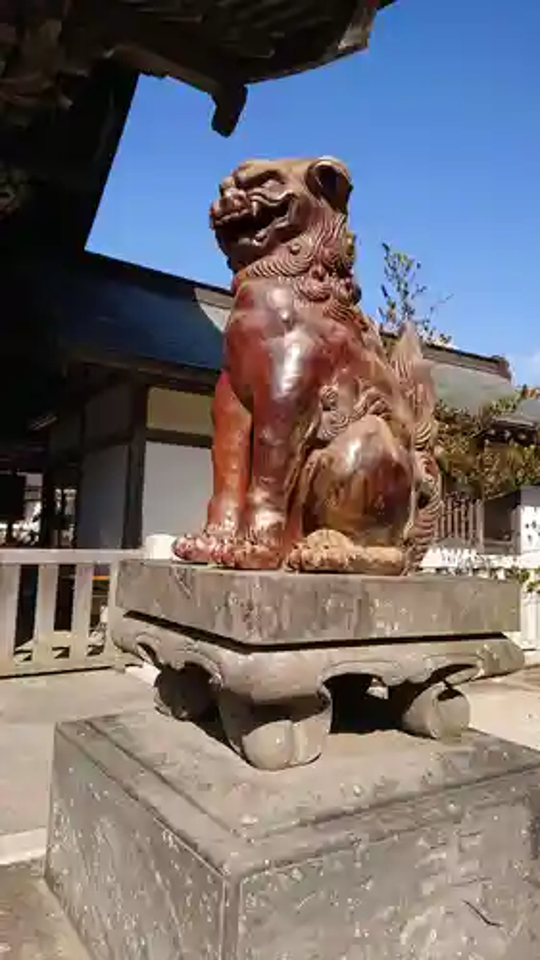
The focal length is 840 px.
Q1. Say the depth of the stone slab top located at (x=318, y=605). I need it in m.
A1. 1.66 metres.

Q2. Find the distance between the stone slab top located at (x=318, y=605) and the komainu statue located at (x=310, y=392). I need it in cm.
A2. 50 centimetres.

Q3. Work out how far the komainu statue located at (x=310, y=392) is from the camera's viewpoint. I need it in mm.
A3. 1881 millimetres.

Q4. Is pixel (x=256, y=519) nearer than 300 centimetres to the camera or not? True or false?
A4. True.

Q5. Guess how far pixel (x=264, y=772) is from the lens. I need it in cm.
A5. 171 centimetres.

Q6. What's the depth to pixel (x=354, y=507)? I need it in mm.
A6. 1891 millimetres.

